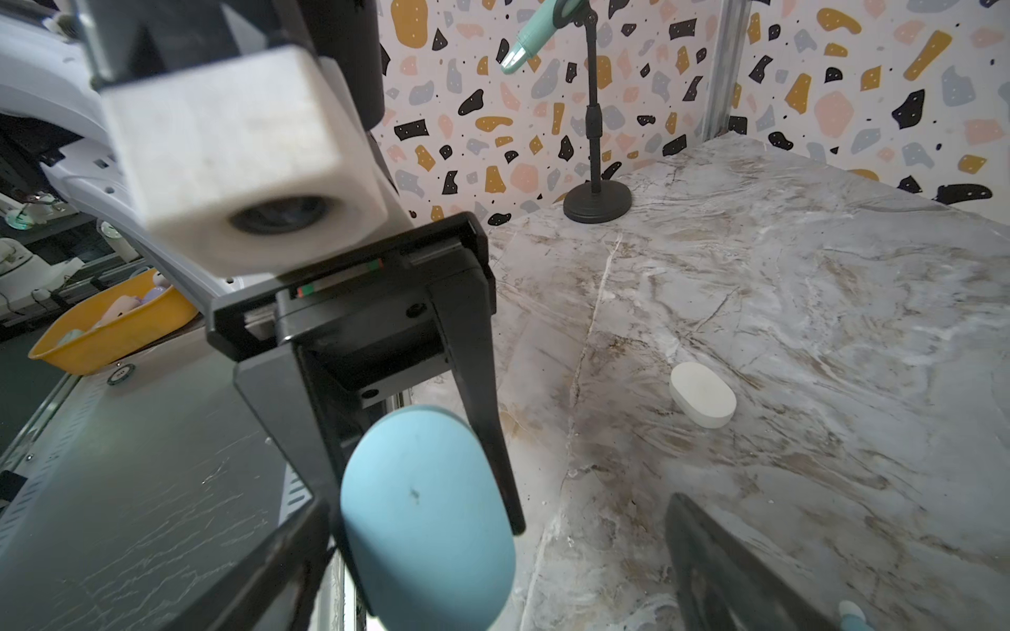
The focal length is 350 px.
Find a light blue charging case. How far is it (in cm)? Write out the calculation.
Position in the image: (426, 520)
Edges: (350, 547), (502, 501)
Size in pixels = sqrt((502 - 350)**2 + (547 - 501)**2) = 159 px
Actual size ~ 4.2 cm
Depth = focal length * actual size / size in pixels = 350 * 4.2 / 159 = 9.2 cm
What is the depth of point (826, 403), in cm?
31.5
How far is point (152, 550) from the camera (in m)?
0.359
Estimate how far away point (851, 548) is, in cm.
24.6
